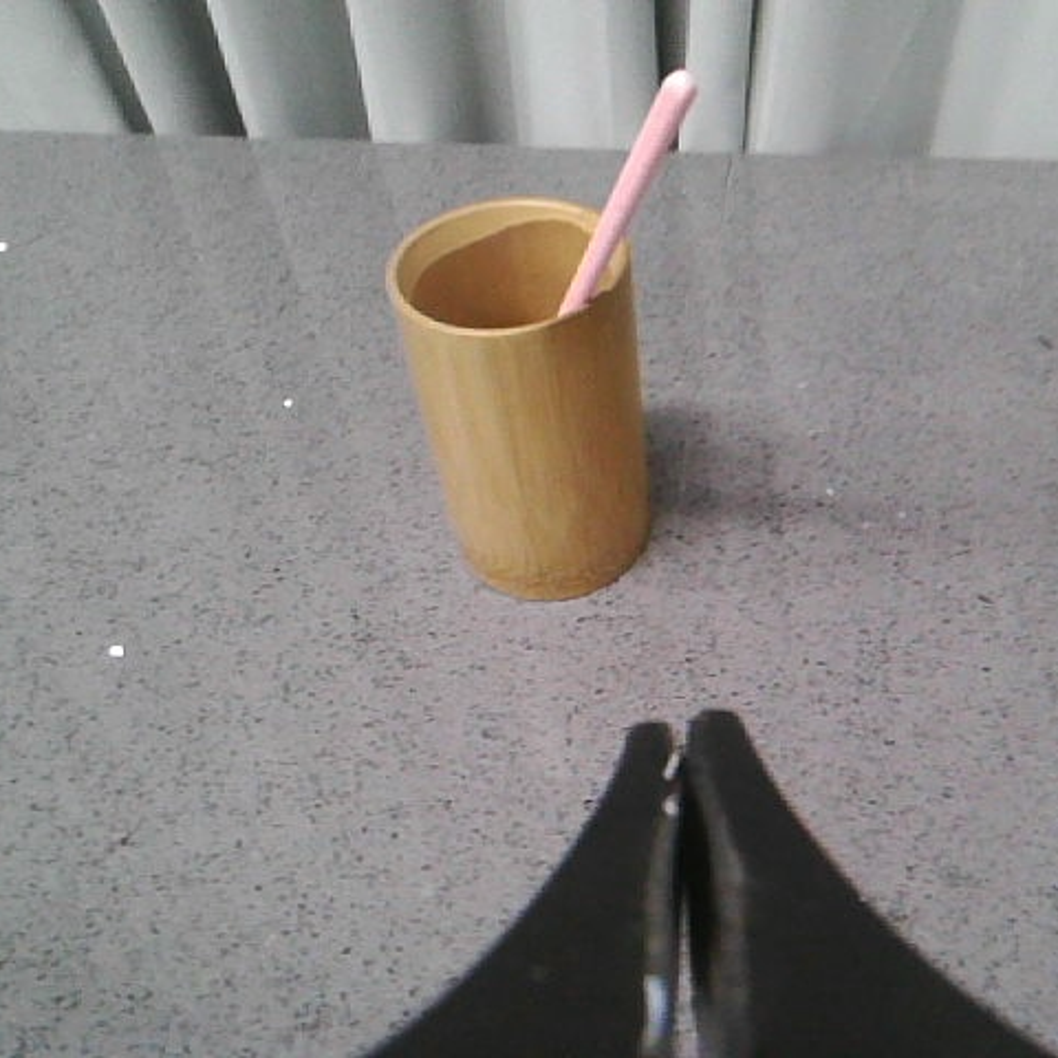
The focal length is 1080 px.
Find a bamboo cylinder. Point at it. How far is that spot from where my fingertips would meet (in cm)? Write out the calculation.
Where the fingertips would meet: pixel (706, 801), depth ≈ 11.7 cm
Bamboo cylinder: pixel (525, 395), depth ≈ 34.5 cm
Ahead = object depth - fingertip depth = 34.5 - 11.7 = 22.8 cm
Right of the fingertips ≈ -5.2 cm
Down from the fingertips ≈ -6.6 cm
Total distance = sqrt(ahead^2 + right^2 + down^2) = sqrt(22.8^2 + (-5.2)^2 + (-6.6)^2) = 24.3 cm
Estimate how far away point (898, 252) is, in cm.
59.3
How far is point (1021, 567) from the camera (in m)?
0.43
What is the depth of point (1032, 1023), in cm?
30.8
